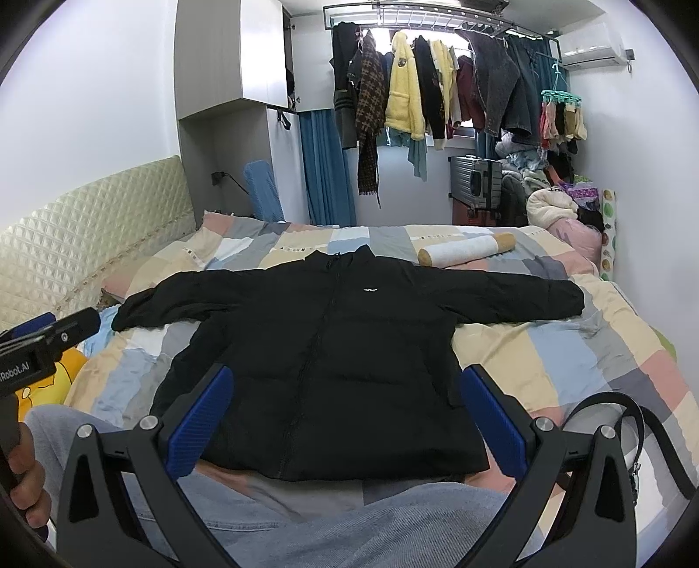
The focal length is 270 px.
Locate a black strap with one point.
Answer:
(640, 420)

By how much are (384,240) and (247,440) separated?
89.8cm

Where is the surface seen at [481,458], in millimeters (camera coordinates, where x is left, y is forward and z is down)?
(-180, 270, 224)

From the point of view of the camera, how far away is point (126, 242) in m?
0.906

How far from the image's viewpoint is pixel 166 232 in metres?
1.174

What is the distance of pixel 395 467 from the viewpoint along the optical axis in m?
0.277

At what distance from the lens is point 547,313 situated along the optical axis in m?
0.542

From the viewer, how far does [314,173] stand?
2330mm

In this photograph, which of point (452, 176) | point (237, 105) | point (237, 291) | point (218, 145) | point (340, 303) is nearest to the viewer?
point (340, 303)

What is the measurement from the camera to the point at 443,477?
0.924 feet

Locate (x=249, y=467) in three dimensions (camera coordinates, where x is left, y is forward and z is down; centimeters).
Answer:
(13.4, 29.6, 24.8)

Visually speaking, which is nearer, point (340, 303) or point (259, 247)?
point (340, 303)

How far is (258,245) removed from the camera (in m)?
1.129

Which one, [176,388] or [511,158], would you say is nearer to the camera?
[176,388]

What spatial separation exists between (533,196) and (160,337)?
2.377 metres

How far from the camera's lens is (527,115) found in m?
1.144

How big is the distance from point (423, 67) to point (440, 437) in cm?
166.8

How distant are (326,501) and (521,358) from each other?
1.518 feet
